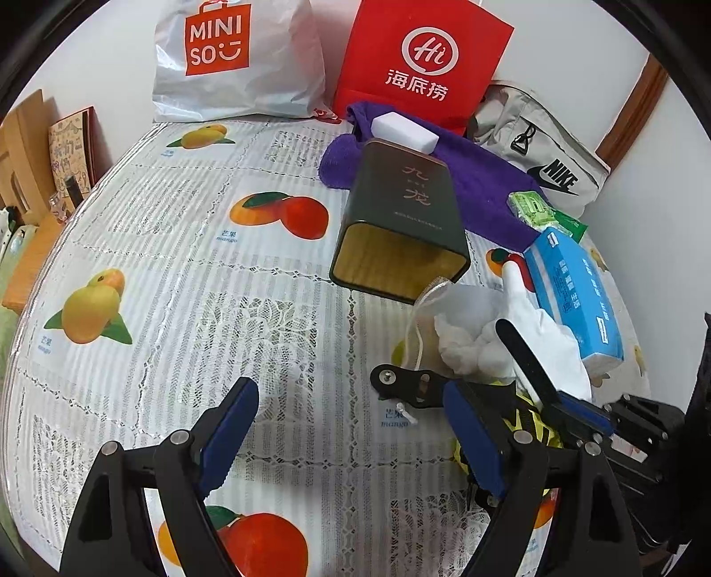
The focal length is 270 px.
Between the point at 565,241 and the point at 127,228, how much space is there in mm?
436

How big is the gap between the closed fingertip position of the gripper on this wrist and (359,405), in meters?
0.030

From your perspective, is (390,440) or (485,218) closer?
(390,440)

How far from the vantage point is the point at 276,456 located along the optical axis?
0.411 ft

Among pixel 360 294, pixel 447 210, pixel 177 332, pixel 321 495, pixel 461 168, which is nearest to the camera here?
pixel 321 495

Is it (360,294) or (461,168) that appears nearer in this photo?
(360,294)

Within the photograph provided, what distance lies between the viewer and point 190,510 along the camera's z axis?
0.042 metres

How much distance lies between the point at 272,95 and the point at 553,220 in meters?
0.410

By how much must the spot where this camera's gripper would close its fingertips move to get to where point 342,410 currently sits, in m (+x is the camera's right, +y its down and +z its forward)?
(-0.005, 0.023, 0.017)

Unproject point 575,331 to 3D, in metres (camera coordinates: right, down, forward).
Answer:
(0.206, 0.021, 0.188)

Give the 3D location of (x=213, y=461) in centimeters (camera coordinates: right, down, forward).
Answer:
(-4.2, 4.7, 6.6)

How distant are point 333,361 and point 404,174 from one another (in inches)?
5.44

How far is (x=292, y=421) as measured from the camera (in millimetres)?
137

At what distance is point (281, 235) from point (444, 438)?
0.608ft

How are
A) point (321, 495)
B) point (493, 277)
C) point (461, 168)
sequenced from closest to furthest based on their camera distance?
point (321, 495), point (493, 277), point (461, 168)

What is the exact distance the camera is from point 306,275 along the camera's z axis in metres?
0.189

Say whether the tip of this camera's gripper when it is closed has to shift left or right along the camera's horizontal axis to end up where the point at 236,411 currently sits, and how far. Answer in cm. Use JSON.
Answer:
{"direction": "left", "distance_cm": 4.2}

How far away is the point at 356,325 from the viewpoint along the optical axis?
180 millimetres

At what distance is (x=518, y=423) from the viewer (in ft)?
0.465

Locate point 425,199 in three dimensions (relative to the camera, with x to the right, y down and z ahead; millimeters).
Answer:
(50, -72, 166)

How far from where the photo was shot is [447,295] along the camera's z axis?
18.0 centimetres

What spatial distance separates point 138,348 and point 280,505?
0.409 feet

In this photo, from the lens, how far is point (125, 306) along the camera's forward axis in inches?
5.47

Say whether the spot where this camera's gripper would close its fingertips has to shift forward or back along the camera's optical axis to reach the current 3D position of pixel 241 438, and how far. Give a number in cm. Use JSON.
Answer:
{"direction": "back", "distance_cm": 4.0}

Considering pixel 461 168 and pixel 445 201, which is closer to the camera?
pixel 445 201

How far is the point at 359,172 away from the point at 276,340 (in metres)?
0.124

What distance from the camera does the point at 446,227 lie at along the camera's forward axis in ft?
0.515
